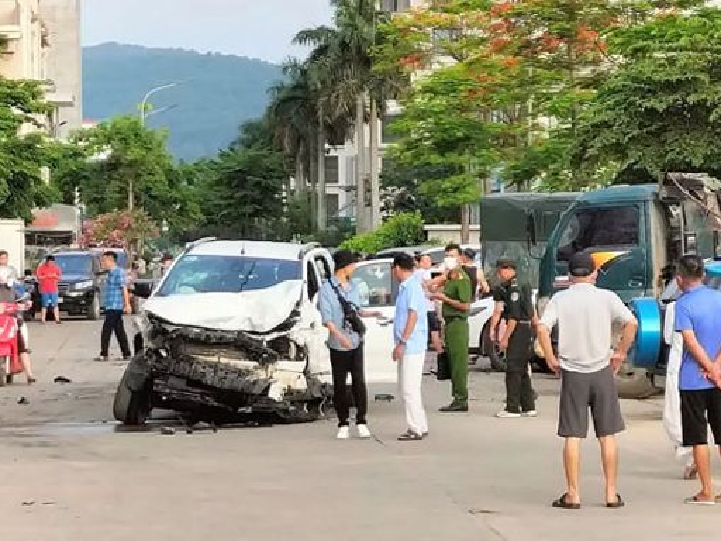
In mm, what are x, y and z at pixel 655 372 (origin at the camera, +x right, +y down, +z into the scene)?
(3104, 1074, 16637)

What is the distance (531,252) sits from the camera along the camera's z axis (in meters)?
27.0

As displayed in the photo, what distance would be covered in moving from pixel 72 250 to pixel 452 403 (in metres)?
30.9

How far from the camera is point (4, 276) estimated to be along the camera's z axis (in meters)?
23.6

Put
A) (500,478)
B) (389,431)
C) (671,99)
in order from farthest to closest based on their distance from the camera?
(671,99) → (389,431) → (500,478)

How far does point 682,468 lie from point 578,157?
66.5 feet

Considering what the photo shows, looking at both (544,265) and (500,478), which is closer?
(500,478)

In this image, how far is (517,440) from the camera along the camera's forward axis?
14.8 metres

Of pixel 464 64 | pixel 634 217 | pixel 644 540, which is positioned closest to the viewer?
pixel 644 540

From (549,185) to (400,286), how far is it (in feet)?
78.6

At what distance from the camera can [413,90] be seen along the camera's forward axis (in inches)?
1823

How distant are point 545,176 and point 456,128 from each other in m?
3.73

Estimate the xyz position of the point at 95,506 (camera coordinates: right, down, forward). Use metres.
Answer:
(-1.82, 1.61, 10.77)

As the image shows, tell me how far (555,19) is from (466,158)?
18.7 ft

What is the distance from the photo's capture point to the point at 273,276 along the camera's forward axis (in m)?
17.0

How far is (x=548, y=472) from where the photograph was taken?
492 inches

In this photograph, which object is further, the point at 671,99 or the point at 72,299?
the point at 72,299

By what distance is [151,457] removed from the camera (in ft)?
44.6

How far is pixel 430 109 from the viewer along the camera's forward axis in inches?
1704

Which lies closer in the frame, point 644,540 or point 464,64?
point 644,540

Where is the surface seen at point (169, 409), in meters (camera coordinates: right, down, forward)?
(-2.07, 1.51, 17.10)

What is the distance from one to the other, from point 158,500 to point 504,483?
8.67 feet

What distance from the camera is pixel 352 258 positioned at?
49.5 ft
